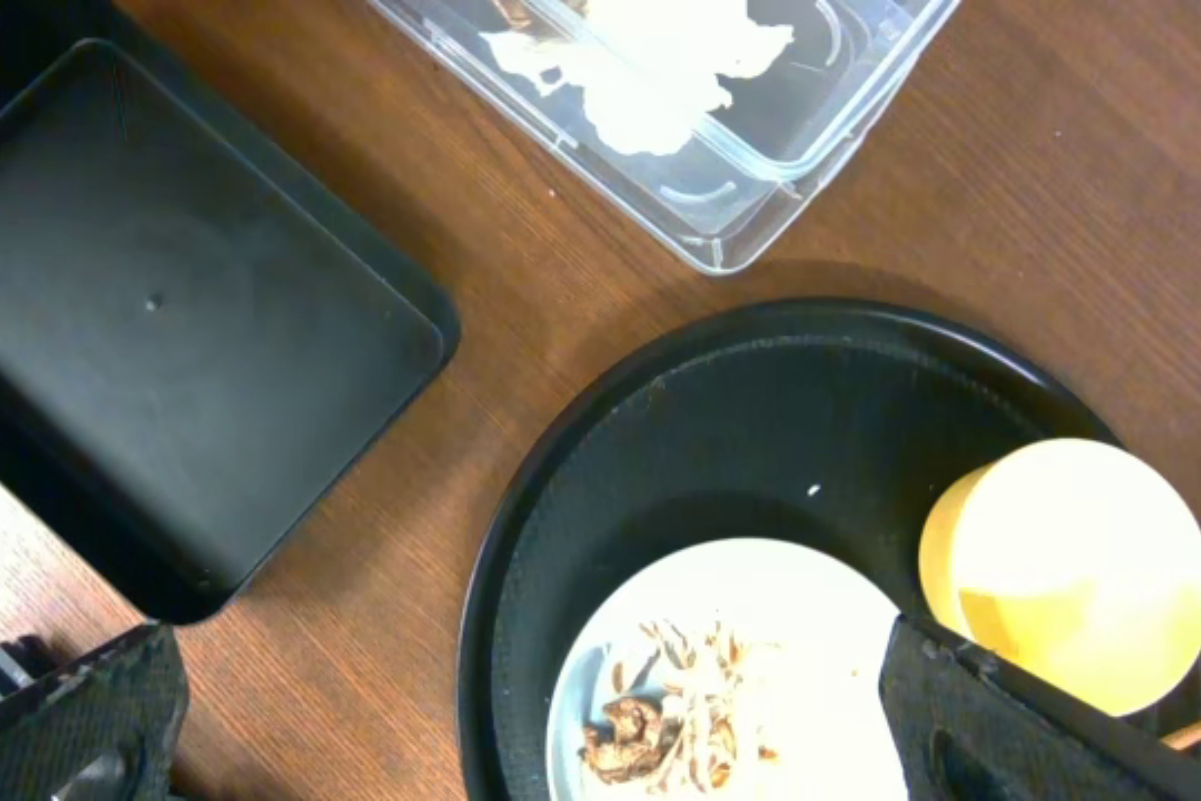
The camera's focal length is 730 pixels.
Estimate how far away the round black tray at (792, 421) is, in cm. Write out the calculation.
Real size ~ 31.0 cm
Edge pixels: (460, 640), (1022, 361)
Size in pixels = sqrt((1022 - 460)**2 + (640 - 361)**2) = 627 px
Depth = focal length * real size / size in pixels = 730 * 31.0 / 627 = 36.1 cm
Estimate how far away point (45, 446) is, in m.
0.339
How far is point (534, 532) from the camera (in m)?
0.348
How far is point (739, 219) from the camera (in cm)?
37.2
